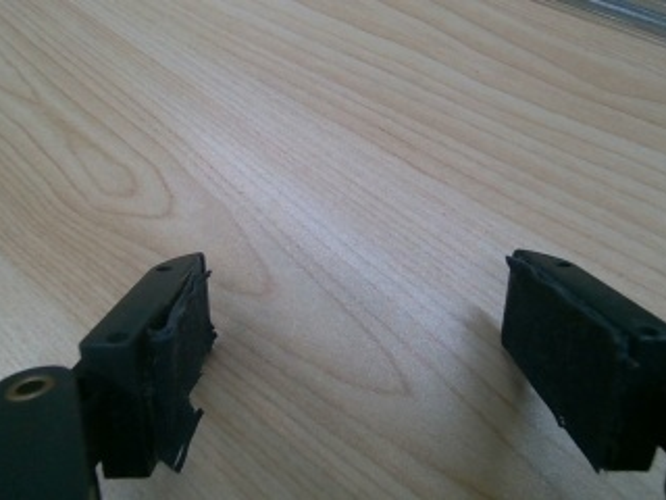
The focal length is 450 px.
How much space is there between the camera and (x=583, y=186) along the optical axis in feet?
0.431

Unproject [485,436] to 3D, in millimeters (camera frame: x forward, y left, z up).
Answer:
(98, -33, -40)

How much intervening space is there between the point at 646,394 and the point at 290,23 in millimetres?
155

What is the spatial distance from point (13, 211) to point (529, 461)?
14.2 cm

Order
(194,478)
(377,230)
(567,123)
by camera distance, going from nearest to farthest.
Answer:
(194,478) → (377,230) → (567,123)

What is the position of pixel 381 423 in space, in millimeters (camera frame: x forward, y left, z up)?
(98, -11, -37)

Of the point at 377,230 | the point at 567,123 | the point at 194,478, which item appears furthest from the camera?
the point at 567,123

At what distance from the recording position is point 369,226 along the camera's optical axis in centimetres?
12.2

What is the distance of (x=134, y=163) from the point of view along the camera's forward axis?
0.428ft

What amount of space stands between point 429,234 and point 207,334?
0.205ft

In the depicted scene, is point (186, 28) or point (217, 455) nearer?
point (217, 455)

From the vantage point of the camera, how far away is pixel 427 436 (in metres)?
0.097

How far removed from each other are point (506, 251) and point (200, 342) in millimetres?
81

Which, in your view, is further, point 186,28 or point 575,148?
point 186,28

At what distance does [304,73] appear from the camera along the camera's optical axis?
0.151 meters

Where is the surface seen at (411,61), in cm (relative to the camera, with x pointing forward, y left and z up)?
(15.5, -2.7, 6.5)

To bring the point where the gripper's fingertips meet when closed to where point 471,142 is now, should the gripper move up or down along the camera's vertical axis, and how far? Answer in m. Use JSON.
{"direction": "up", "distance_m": 0.039}

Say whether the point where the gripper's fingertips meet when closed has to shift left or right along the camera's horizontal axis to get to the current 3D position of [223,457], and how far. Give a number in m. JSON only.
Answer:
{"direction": "left", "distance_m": 0.028}

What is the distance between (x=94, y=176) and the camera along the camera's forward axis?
12.8cm

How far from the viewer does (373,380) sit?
0.102 meters

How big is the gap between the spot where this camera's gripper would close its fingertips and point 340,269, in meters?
0.005

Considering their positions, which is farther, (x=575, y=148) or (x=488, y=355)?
(x=575, y=148)

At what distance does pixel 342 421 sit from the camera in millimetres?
98

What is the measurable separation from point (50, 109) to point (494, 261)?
14.2 cm

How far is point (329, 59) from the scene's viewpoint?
155 millimetres

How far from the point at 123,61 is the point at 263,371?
120 mm

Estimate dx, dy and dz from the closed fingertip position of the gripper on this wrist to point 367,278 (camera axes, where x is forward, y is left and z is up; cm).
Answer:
(0.2, -0.3, -0.1)
